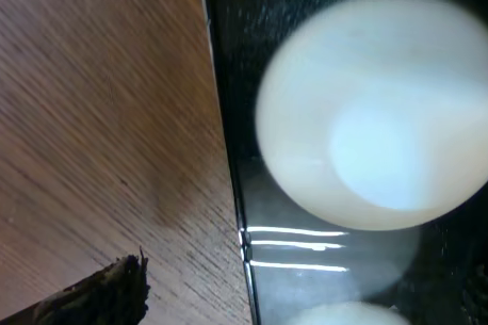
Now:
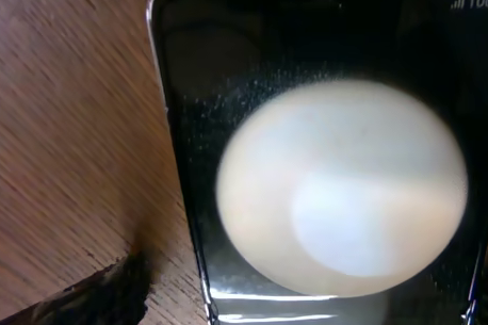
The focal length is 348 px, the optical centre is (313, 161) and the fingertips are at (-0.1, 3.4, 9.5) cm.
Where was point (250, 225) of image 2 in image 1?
[289, 149]
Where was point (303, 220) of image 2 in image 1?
[341, 145]
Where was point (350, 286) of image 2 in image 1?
[385, 219]
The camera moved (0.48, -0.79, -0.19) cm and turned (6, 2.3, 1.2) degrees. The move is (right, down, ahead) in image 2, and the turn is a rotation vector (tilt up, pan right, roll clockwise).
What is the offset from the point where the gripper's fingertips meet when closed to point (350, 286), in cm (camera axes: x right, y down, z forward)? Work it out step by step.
Match in image 1: (385, 219)
Lens distortion: small
Without the rotation = (385, 219) rotated by (-6, -2.3, -1.2) degrees = (374, 255)
Shift in y = 255 - 286 = -31 px
Pixels from centre = 255 - 161 = 94 px
Depth = (focal length * move down - pixels from centre * move ahead) / shift = (348 * (-0.79) - 94 * (-0.19)) / (-31) = (-274.92 - (-17.86)) / (-31) = -257.06 / (-31) = 8.3 cm
Right of the camera = (x - centre x) * depth / focal length = (350 - 313) * 8.3 / 348 = 0.9 cm
Down from the camera = (y - centre y) * depth / focal length = (286 - 161) * 8.3 / 348 = 3.0 cm
Offset = (right, down, depth) - fingertips = (0.9, 3.0, 8.3) - (-0.1, 3.4, 9.5) = (1.0, -0.4, -1.2) cm
Between the fingers? yes
